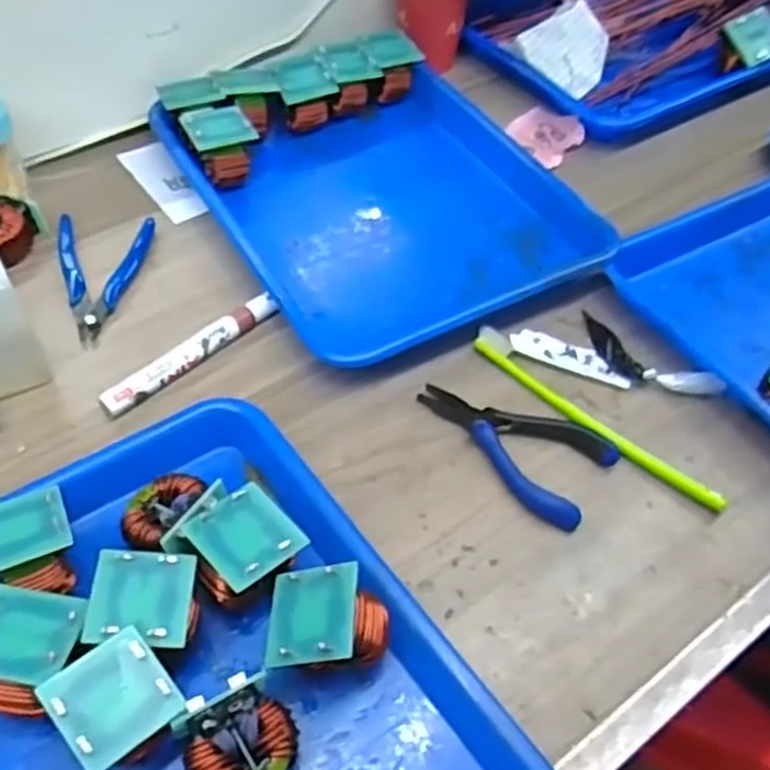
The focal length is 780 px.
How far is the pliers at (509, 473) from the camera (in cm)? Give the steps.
Edge pixels: (416, 398), (617, 461)
Physical span across the line of sight: about 12.9 cm
Span in the image = sqrt((617 - 416)^2 + (461 - 398)^2) = 211 px
Distance = focal length * physical span / span in the image = 780 * 12.9 / 211 = 47.7 cm
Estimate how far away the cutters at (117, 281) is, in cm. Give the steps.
Edge pixels: (153, 218), (83, 341)
Physical span across the line of sight: about 9.8 cm
Span in the image = sqrt((153 - 83)^2 + (341 - 218)^2) = 142 px
Distance = focal length * physical span / span in the image = 780 * 9.8 / 142 = 53.8 cm
